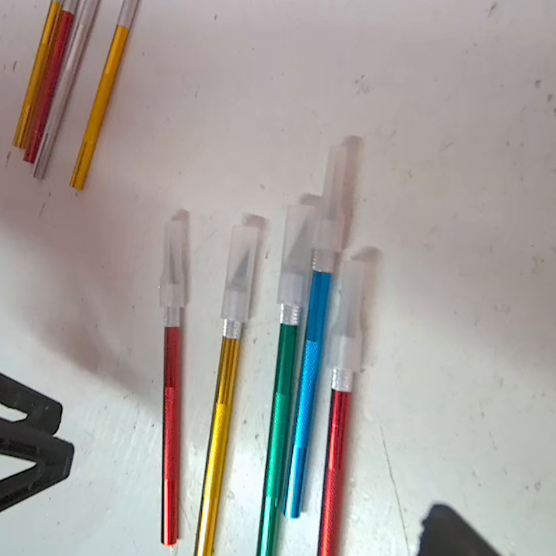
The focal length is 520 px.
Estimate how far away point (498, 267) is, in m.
0.18
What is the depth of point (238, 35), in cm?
26.3
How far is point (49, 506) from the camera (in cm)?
29.8
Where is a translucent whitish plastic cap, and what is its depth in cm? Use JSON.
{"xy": [332, 223], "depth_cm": 21.3}
